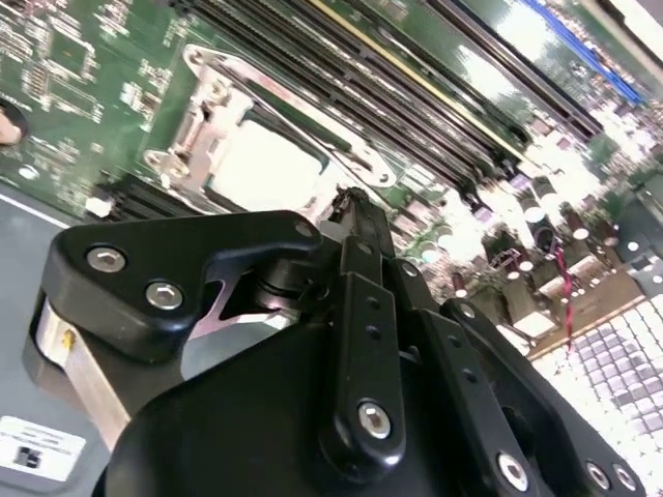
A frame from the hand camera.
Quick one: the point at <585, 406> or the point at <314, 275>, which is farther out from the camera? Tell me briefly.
The more distant is the point at <585, 406>.
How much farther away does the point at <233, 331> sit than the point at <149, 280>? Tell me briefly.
Around 0.17 metres, I think.
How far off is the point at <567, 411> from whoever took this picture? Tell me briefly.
It's about 0.09 metres away.
